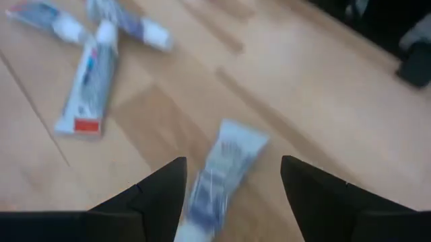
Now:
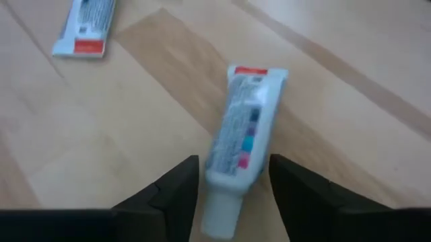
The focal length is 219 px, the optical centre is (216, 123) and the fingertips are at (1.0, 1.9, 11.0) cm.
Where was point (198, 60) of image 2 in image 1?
[182, 140]
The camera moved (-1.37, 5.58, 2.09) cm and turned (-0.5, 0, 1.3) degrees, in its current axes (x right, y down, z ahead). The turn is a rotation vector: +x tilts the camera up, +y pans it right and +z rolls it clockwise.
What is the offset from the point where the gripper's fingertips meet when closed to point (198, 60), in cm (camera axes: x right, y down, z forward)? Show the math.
Same point in image 1: (182, 140)
Lens distortion: small
Corrected for the turn = (182, 140) rotated by (0.5, 0, -1.3) degrees = (182, 139)
Disparity in y = 139 - 60 = 79 px
Pixels from centre = 139 - 123 = 16 px
Depth = (focal length * move down - pixels from centre * move ahead) / disparity = (219 * 5.58 - 16 * 2.09) / 79 = (1222.02 - 33.44) / 79 = 1188.58 / 79 = 15.0 cm
Right of the camera = (x - centre x) * depth / focal length = (198 - 216) * 15.0 / 219 = -1.2 cm
Down from the camera = (y - centre y) * depth / focal length = (60 - 123) * 15.0 / 219 = -4.3 cm
Offset = (right, down, depth) - fingertips = (-1.2, -4.3, 15.0) - (1.0, 1.9, 11.0) = (-2.2, -6.2, 4.0) cm
Is that point where the fingertips would close? no
